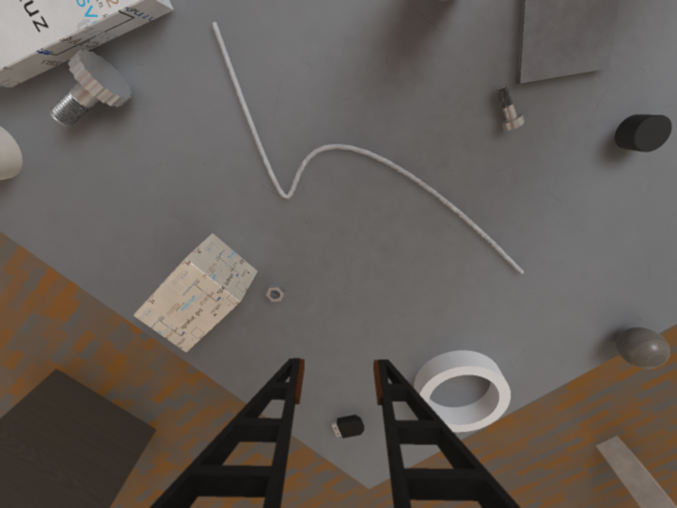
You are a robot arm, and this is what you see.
Camera distance of the cylinder at [643, 133]? Tell me briefly. Answer: Roughly 0.245 meters.
When you look at this picture and think about how far things are from the camera, which would you say is nearer, the plug at [348, 426] or the box at [197, 293]? Answer in a sentence. Answer: The box sits closer.
I want to know how far the bolt at [509, 110] is from the camera. Tell me briefly. Answer: 0.249 meters from the camera.
What's the as-the-crow-flies distance from the bolt at [509, 110] to the cylinder at [643, 133]? Tell me briefly. Answer: approx 0.100 meters
Guess how far the nut at [273, 295] is from the lens. Tell me briefly. Answer: 0.333 meters from the camera.
